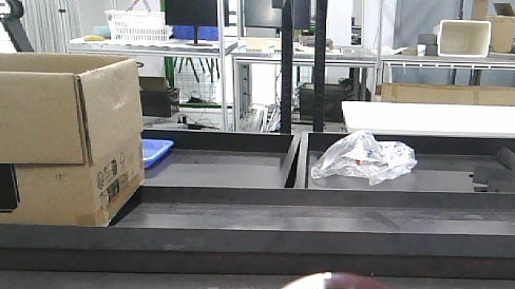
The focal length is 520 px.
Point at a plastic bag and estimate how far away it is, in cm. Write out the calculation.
Pixel: (359, 155)
Edges: (324, 153), (415, 163)
Span in the image = sqrt((415 - 324)**2 + (163 - 153)**2) = 92 px
Actual span ~ 26.9 cm
Distance from the camera = focal length * actual span / span in the image = 520 * 26.9 / 92 = 152.0 cm
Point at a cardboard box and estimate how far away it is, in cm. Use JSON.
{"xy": [68, 110], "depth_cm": 73.5}
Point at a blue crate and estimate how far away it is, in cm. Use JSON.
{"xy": [155, 149], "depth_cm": 162.9}
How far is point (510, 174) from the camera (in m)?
1.520
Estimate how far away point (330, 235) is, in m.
0.768
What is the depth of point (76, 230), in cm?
75.9
